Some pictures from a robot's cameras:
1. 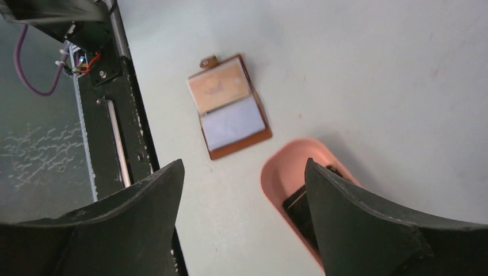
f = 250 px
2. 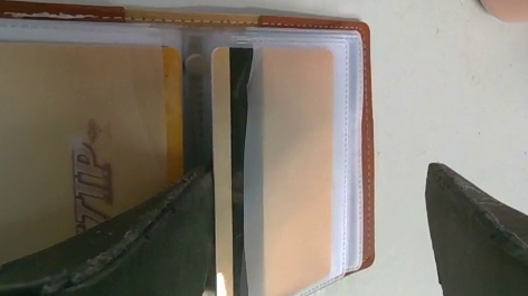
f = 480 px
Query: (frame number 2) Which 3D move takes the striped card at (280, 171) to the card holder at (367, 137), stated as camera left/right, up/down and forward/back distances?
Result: right: 33 mm, up: 9 mm and forward: 42 mm
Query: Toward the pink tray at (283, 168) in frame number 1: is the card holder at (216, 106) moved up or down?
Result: down
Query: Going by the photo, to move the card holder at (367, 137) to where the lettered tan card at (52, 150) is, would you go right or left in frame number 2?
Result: left
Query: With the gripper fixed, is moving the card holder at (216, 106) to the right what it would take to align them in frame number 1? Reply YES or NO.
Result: YES
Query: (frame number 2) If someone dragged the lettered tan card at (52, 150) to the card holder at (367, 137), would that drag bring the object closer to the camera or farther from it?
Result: farther
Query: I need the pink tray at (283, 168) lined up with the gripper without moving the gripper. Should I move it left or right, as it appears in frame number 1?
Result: left
